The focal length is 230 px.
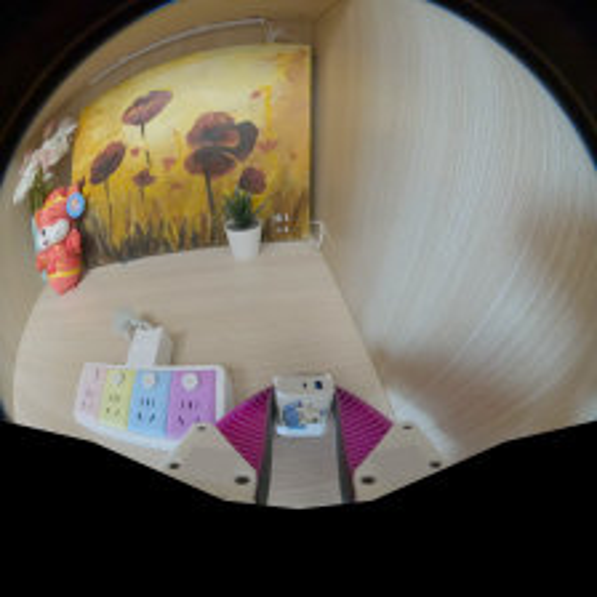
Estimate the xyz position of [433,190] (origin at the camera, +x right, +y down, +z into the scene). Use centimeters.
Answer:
(8.6, -6.9, 12.0)

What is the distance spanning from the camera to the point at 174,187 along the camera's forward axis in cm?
32.6

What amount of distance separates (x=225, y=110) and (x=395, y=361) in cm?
42.4

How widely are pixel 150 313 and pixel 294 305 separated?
207 millimetres

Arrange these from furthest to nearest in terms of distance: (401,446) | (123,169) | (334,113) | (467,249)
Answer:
(123,169) → (334,113) → (467,249) → (401,446)

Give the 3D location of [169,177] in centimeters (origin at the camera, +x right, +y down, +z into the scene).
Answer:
(-22.2, -20.6, 31.3)

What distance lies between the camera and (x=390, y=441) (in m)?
0.084

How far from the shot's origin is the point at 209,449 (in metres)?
0.078

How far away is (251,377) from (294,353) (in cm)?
5.4

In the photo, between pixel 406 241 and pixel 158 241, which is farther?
pixel 158 241

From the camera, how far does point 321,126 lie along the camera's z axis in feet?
0.983

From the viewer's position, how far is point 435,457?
6.5cm

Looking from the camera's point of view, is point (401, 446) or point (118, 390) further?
point (118, 390)

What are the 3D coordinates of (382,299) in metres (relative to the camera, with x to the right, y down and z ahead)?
(0.080, 0.002, 0.214)

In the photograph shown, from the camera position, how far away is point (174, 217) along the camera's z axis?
35.3 cm

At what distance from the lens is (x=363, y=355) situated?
25.1 cm

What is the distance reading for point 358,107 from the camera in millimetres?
179

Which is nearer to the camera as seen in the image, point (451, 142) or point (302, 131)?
point (451, 142)

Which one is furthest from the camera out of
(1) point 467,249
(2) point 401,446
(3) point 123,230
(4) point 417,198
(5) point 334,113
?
(3) point 123,230

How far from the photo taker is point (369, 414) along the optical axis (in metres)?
0.113

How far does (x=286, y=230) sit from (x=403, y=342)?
11.73 inches

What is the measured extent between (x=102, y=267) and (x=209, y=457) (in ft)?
1.646

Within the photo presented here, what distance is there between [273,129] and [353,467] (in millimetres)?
417
